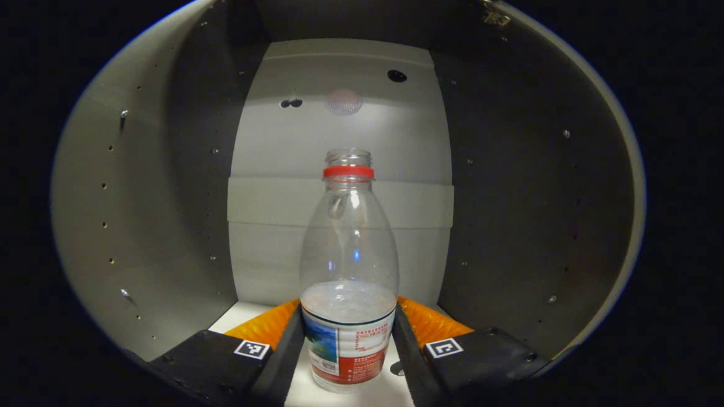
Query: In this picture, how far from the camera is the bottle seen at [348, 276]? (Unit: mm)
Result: I'd say 101mm.
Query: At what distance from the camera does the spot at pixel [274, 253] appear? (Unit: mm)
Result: Depth: 280mm.
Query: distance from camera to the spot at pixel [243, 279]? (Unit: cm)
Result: I'd estimate 27.5cm.
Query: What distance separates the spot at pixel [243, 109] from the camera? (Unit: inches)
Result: Looks like 10.9in.
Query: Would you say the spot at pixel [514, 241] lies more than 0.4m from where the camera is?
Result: No
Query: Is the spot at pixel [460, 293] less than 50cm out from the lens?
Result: Yes
